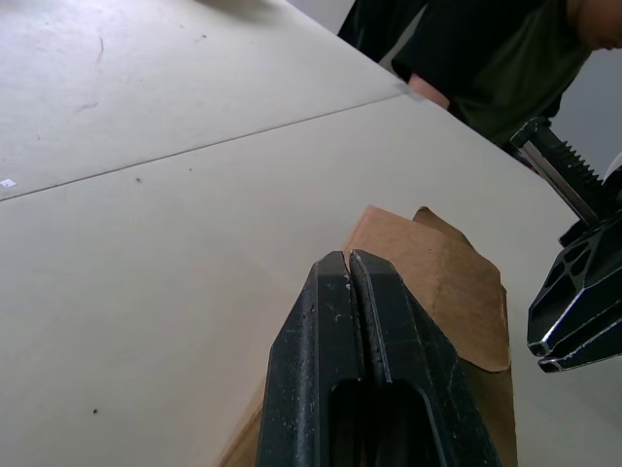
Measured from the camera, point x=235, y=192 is 0.234 m away.
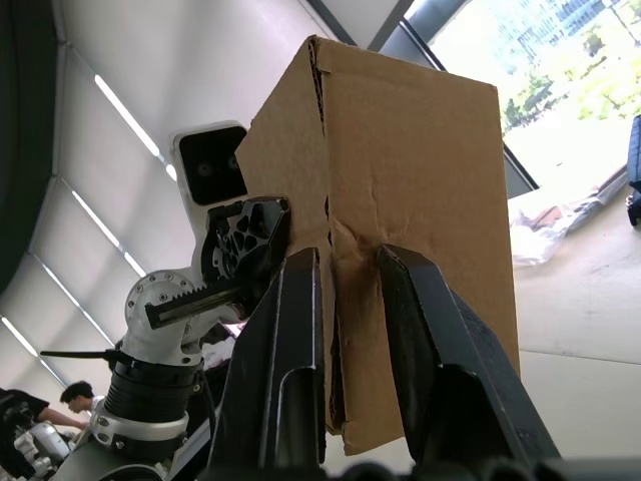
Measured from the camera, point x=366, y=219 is 0.104 m away.
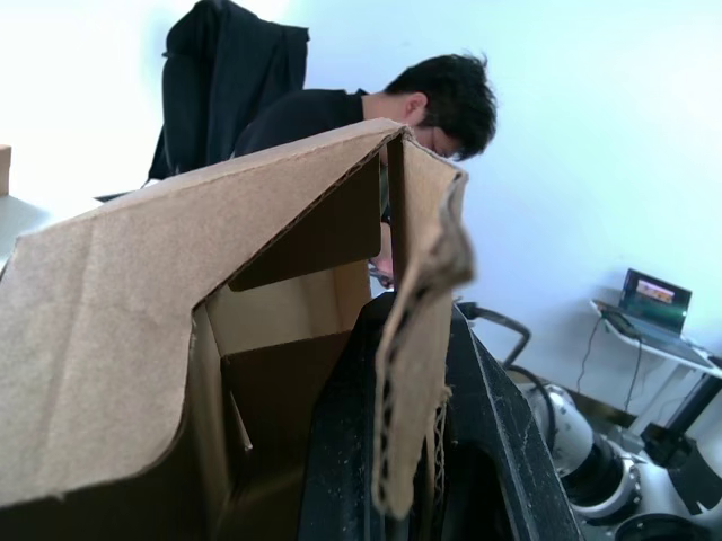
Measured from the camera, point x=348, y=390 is 0.069 m away.
